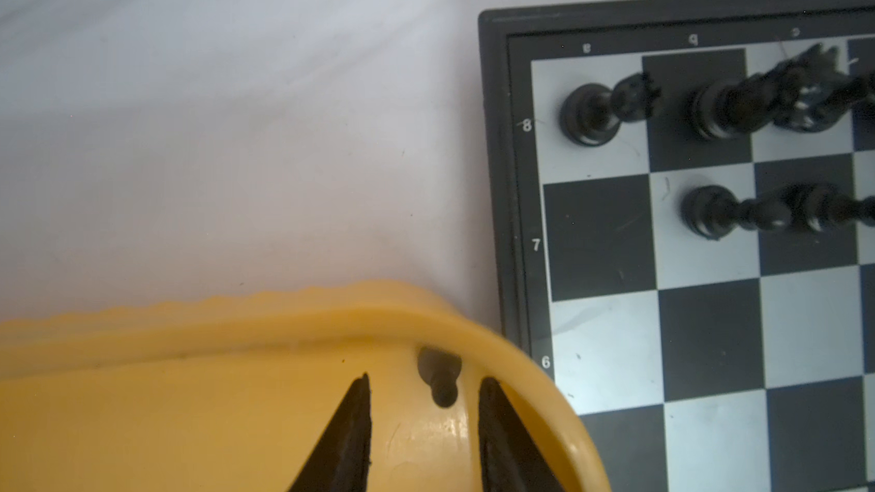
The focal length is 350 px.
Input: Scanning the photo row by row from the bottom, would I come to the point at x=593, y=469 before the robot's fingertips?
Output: Yep.
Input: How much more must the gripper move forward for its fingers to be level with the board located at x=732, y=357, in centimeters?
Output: About 1.9 cm, forward only.
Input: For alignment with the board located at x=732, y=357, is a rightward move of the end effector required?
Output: yep
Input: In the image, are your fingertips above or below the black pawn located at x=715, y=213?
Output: In the image, the fingertips are below the black pawn located at x=715, y=213.
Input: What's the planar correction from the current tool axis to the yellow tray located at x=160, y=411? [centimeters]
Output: It's 9.2 cm left and 2.8 cm down.
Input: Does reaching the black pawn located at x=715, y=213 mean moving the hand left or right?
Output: From what I can see, right.
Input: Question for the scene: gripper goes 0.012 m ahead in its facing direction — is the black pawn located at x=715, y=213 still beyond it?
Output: yep
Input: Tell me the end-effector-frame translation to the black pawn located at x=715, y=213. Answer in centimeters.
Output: Go 8.9 cm right, 3.7 cm up and 3.1 cm forward.
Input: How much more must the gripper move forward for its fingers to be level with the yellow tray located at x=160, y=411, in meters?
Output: Approx. 0.018 m.
